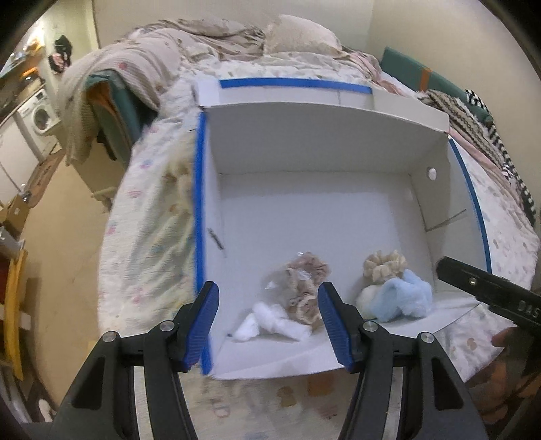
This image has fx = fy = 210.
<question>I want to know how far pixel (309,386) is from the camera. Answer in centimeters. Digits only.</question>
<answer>18.7</answer>
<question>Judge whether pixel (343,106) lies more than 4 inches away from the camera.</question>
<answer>yes</answer>
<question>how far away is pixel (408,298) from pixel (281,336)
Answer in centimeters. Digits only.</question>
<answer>13.9</answer>
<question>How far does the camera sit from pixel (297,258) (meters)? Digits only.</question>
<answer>0.254</answer>
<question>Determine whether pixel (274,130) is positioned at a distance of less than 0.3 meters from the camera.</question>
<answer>yes</answer>
